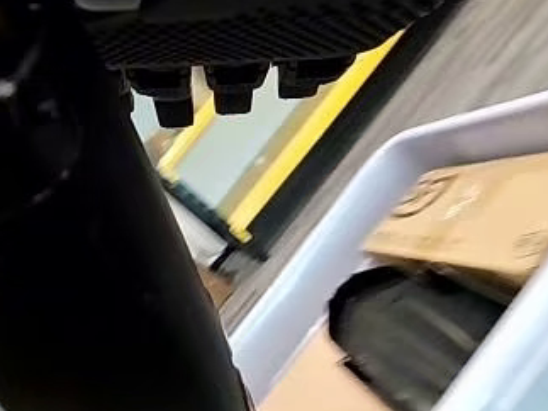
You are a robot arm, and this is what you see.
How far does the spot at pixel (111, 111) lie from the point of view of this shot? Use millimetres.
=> 56 mm
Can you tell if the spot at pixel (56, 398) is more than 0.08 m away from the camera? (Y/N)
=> N
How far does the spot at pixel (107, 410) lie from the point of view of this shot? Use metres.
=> 0.062 m
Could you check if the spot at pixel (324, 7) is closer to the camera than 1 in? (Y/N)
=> N
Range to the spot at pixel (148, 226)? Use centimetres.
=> 6.0 cm
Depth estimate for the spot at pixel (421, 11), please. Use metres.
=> 0.067 m
